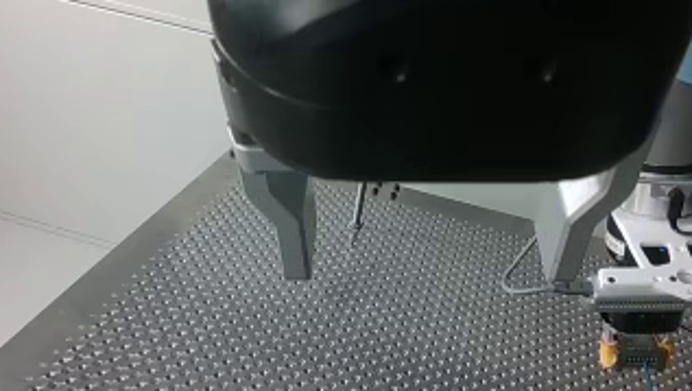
Prompt: How far does the surface at (9, 341) lie from the point of view of this shot? Tell me briefly.
Response: Approximately 0.657 meters.

Prompt: Which is at a greater distance from the camera, the surface at (20, 359) or the surface at (145, 116)? Tell me briefly.
Response: The more distant is the surface at (145, 116).

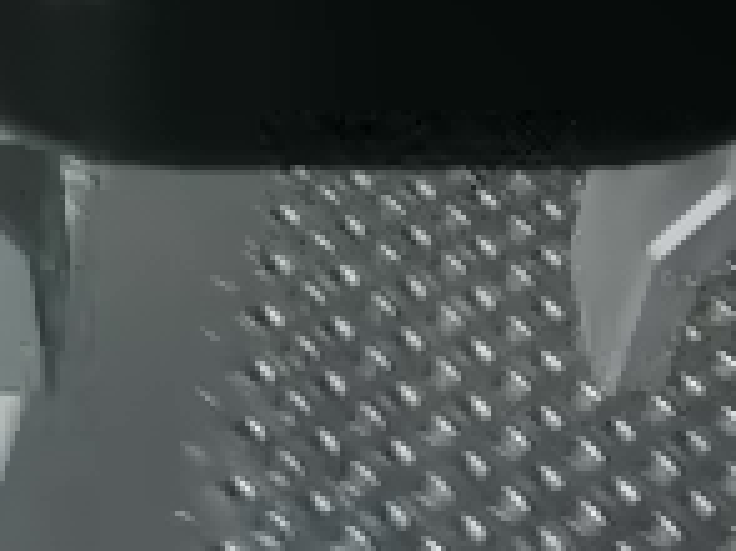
Prompt: How far does the surface at (438, 538) lie from the point of view of this shot? Tell me briefly.
Response: Approximately 0.396 meters.

Prompt: Which is at a greater distance from the camera, the surface at (157, 503) or the surface at (197, 242)? Tell me briefly.
Response: The more distant is the surface at (197, 242).

